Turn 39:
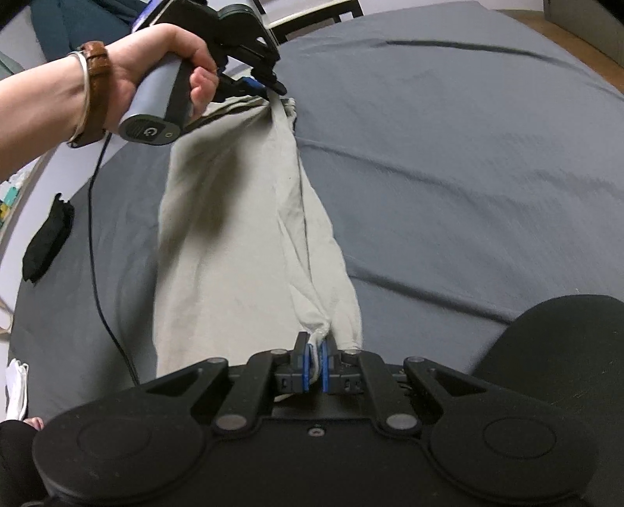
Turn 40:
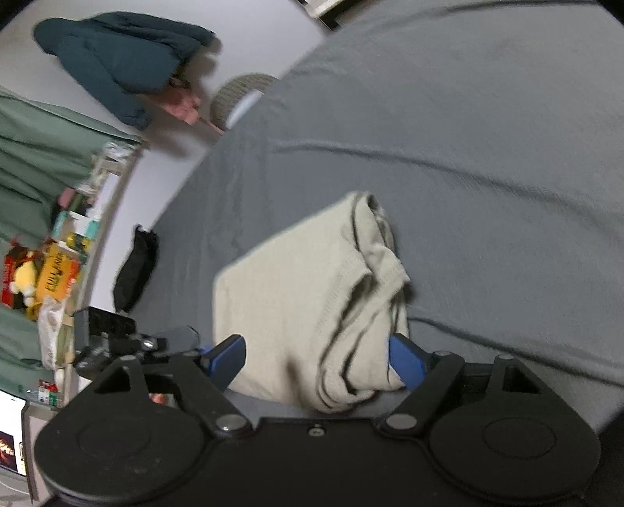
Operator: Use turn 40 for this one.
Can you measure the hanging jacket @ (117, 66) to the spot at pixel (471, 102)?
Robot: Just about 1.308 meters.
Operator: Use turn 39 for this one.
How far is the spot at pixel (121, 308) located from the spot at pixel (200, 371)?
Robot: I get 0.273 meters.
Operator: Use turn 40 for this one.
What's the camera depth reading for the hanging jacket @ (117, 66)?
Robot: The camera is 0.739 meters from the hanging jacket @ (117, 66).
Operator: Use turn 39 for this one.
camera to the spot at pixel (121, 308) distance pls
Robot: Approximately 0.278 meters.
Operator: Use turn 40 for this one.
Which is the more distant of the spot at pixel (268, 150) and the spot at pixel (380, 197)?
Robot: The farther one is the spot at pixel (268, 150).
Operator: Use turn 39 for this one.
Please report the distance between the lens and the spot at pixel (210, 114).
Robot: 0.335 meters.
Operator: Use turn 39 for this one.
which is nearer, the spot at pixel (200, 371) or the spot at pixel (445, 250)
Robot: It's the spot at pixel (200, 371).
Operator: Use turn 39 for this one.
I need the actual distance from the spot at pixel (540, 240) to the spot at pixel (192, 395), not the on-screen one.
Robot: Straight line: 0.225 meters.
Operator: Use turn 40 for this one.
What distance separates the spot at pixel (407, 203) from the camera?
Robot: It's 0.194 meters away.
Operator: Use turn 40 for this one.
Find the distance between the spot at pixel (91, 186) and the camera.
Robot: Roughly 1.060 meters.
